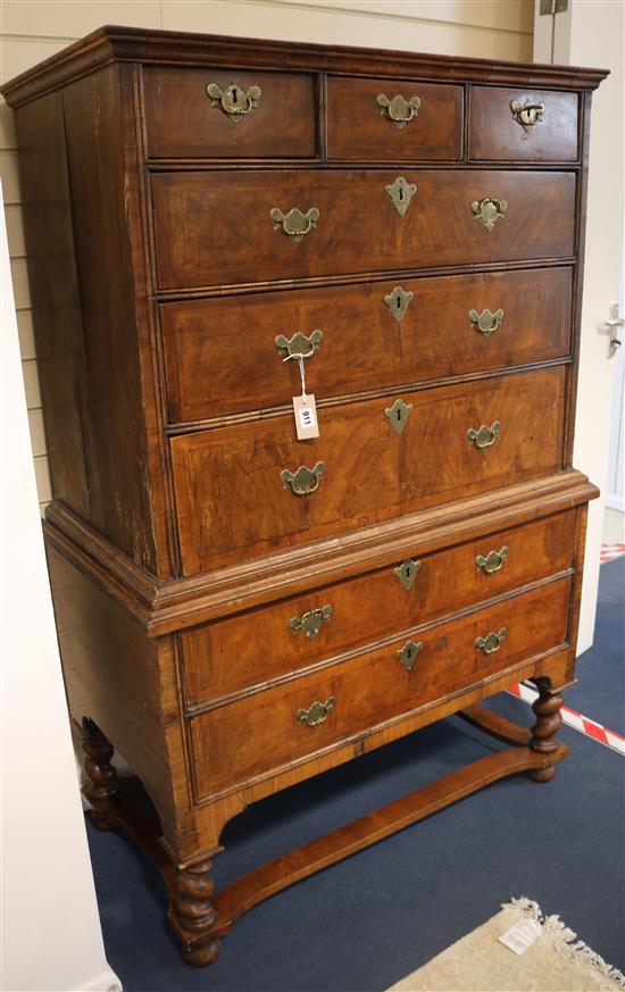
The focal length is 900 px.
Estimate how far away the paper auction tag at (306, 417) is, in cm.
175.8
